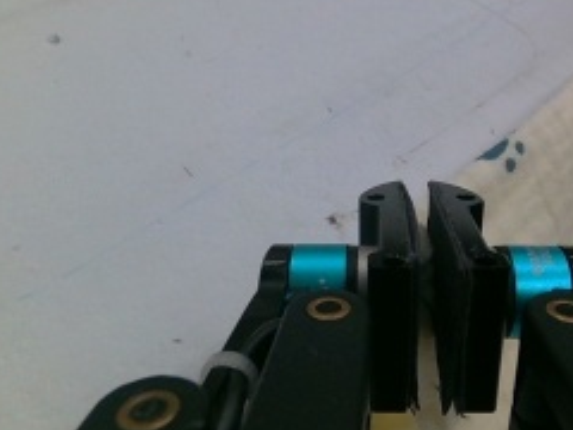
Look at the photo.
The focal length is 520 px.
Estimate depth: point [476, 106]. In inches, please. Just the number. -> 8.9
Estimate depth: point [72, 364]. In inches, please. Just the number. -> 6.2
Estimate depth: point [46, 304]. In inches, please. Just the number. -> 6.6
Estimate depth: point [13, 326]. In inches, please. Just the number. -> 6.5
